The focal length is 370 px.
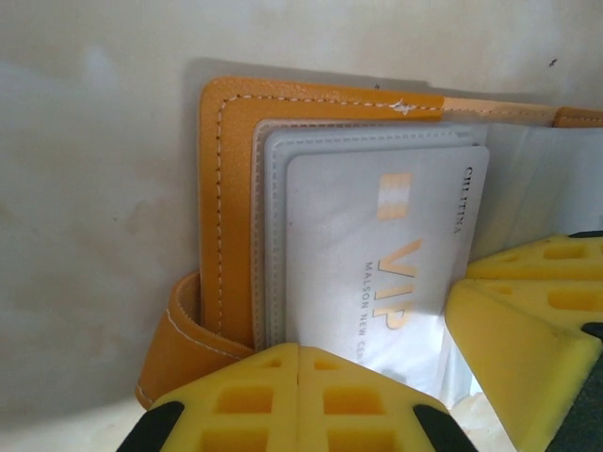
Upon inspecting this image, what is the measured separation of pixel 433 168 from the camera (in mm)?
89

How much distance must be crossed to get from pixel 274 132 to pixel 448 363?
95 mm

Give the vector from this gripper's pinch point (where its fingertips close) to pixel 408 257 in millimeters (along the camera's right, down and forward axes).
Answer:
(28, -27, 2)

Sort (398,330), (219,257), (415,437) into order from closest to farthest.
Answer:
(415,437)
(219,257)
(398,330)

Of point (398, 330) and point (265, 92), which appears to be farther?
point (398, 330)

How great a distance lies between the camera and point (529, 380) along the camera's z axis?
0.078m

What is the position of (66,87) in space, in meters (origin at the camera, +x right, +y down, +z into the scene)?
(-0.039, -0.024, 0.062)

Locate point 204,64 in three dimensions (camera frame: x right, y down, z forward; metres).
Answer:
(-0.017, -0.031, 0.069)

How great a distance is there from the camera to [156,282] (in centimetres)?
8.1

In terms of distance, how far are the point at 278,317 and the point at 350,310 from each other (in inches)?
0.76

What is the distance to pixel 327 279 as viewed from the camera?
0.087m

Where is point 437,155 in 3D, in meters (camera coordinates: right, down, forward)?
(0.034, -0.017, 0.088)

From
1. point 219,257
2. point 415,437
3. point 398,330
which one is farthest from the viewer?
point 398,330

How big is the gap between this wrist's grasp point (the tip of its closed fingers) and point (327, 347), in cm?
0.9

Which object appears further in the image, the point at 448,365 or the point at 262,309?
the point at 448,365

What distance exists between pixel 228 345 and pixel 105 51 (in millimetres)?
61

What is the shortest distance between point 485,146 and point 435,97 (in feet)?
0.065

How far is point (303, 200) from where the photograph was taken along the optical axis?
0.078 metres

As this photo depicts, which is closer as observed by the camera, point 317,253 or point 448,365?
point 317,253

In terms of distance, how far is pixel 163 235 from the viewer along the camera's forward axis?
0.256ft

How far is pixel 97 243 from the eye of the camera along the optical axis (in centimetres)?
7.3

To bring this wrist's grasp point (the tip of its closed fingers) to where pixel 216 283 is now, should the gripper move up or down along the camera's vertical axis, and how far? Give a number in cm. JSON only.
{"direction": "up", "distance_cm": 2.2}

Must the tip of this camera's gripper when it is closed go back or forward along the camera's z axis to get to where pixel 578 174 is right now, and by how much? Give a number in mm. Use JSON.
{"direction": "forward", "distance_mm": 21}

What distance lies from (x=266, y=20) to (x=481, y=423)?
0.618 feet

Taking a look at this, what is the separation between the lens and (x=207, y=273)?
8.0 centimetres

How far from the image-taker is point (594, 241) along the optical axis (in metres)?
0.106

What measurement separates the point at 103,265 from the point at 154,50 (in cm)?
4.3
